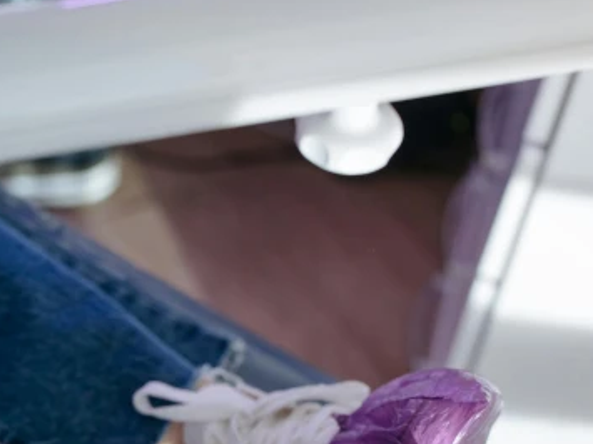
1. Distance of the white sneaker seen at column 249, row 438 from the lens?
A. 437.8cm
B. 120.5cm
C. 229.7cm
B. 120.5cm
